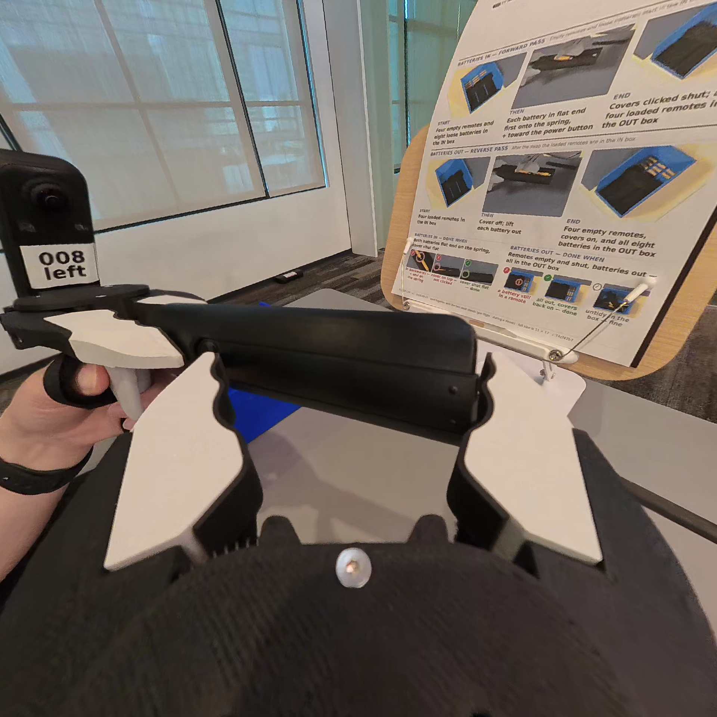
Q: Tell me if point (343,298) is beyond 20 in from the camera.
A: yep
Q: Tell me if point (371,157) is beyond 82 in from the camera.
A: yep
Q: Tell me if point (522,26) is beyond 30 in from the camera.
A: nope
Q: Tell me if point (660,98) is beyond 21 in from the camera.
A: nope
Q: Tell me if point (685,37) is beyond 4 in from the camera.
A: yep
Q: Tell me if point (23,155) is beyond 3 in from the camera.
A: yep
